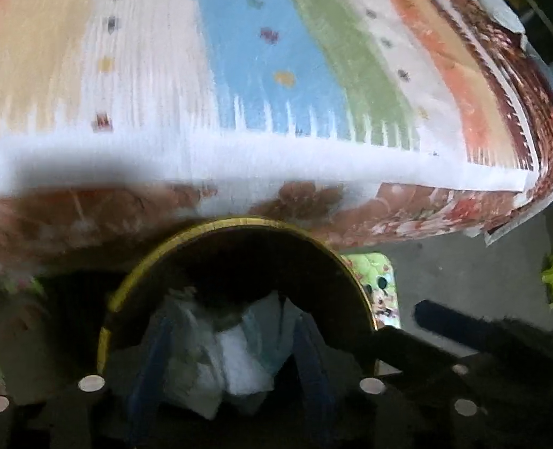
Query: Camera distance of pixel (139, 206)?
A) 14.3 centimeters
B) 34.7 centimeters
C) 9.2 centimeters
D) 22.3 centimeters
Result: D
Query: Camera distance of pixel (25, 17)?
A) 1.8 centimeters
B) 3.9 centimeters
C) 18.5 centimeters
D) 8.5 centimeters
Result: C
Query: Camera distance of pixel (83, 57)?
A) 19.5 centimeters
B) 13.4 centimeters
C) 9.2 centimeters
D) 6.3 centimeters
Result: A
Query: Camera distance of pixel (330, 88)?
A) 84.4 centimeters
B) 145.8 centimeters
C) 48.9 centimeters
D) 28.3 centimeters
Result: D
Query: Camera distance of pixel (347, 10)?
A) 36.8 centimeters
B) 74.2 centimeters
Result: A
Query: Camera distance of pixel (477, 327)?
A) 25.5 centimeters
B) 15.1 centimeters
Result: B
